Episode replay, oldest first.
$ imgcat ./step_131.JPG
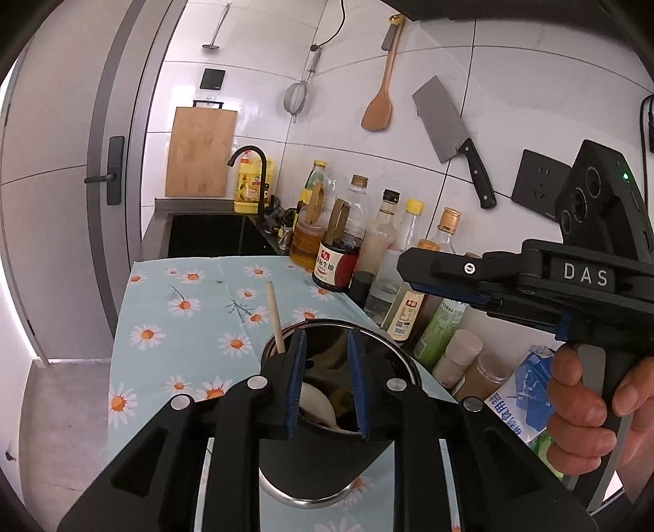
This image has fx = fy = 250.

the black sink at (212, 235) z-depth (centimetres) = 92.1
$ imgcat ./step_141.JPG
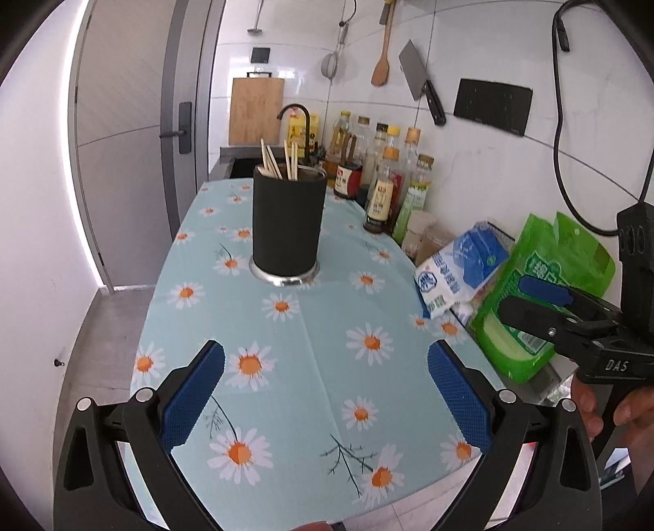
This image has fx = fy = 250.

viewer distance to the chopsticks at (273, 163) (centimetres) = 35.3
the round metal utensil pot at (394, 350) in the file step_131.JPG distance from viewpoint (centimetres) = 18.1
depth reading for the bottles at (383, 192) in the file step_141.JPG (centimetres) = 52.0
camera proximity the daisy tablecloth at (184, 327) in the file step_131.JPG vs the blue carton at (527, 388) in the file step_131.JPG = blue carton
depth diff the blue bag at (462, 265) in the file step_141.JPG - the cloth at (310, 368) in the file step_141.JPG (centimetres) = 9.3
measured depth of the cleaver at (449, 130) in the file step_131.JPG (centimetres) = 36.5
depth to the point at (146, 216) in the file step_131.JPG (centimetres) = 81.9
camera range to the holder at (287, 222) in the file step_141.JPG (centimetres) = 33.5
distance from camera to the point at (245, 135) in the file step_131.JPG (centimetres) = 87.4
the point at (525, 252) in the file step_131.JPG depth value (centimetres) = 7.6
